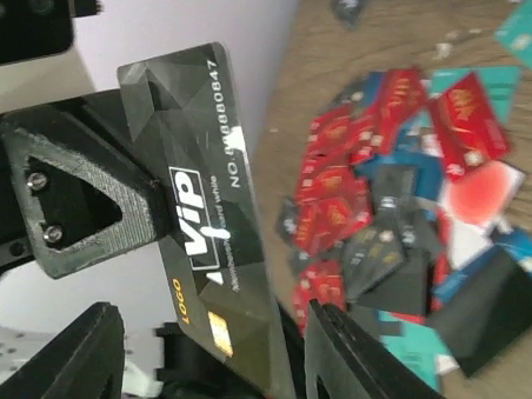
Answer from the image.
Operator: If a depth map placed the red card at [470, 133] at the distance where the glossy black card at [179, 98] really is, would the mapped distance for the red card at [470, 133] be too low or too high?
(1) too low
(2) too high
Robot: (1) too low
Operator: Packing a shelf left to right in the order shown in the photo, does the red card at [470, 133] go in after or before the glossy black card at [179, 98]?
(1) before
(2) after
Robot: (2) after
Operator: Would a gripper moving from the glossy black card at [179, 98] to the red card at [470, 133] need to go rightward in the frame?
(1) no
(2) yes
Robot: (2) yes
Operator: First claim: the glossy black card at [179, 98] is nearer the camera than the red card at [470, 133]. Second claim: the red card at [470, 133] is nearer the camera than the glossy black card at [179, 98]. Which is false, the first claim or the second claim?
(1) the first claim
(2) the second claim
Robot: (2) the second claim
